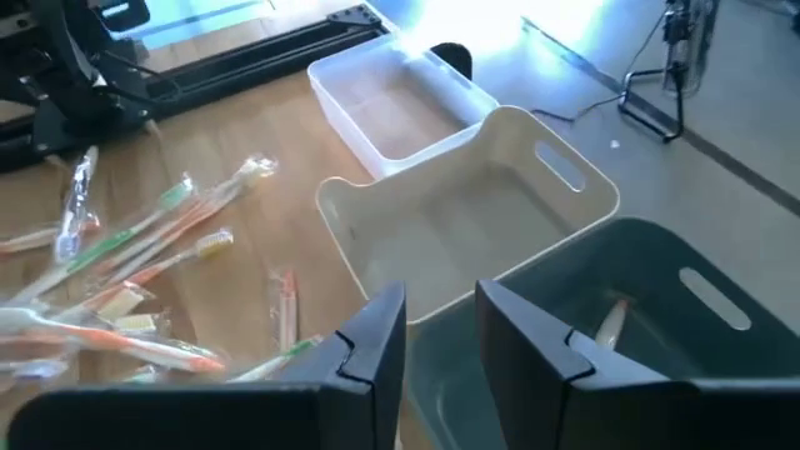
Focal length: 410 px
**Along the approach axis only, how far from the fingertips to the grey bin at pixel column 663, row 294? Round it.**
Roughly 16 centimetres.

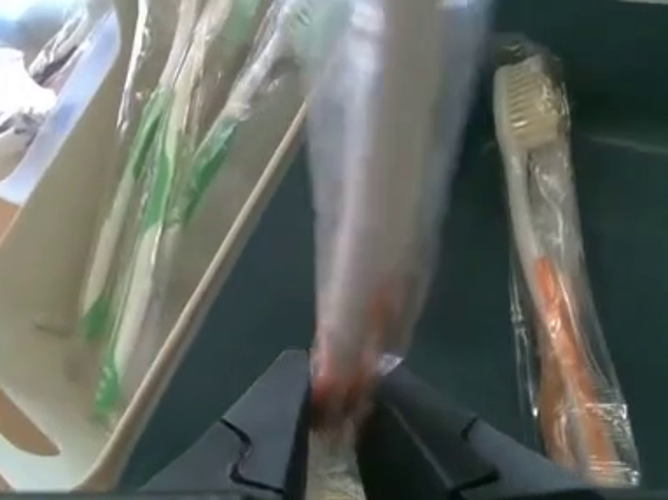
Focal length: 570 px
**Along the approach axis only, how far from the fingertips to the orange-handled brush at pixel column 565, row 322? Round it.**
Roughly 4 centimetres.

